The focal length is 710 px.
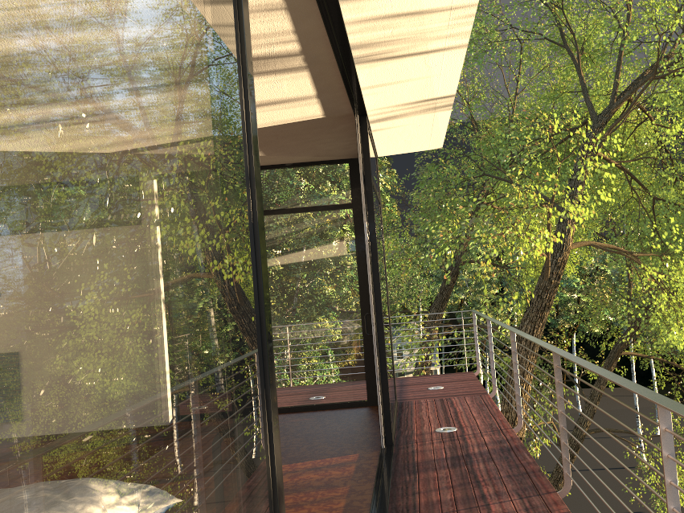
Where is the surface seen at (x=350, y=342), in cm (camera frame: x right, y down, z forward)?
(8, 86, 714)

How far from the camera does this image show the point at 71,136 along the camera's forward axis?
1.67 ft

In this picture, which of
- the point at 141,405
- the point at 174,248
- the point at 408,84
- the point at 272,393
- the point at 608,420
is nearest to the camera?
the point at 141,405

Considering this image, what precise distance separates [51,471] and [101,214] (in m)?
0.19

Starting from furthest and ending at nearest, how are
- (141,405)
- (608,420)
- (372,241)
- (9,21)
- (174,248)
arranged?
1. (608,420)
2. (372,241)
3. (174,248)
4. (141,405)
5. (9,21)

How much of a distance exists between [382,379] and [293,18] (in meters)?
2.87

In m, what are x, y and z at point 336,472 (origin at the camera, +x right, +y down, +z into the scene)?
(-0.03, 1.41, 4.71)

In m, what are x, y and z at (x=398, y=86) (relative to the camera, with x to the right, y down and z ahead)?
(0.39, -1.17, 4.88)

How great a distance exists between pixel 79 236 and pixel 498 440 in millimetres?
4940

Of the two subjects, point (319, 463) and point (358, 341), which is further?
point (358, 341)

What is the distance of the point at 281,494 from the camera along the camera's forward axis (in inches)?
42.7

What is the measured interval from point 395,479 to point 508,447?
957mm

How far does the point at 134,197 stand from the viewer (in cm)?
62

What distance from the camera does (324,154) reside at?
6626mm

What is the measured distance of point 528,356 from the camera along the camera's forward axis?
31.8ft

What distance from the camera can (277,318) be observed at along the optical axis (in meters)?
7.21

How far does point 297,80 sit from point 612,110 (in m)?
9.21

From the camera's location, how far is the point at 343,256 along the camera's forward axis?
7.17m

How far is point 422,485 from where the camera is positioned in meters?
4.17

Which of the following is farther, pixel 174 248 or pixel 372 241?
pixel 372 241

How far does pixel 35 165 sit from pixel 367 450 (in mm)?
5000

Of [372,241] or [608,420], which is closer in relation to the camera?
[372,241]

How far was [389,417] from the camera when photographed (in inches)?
208
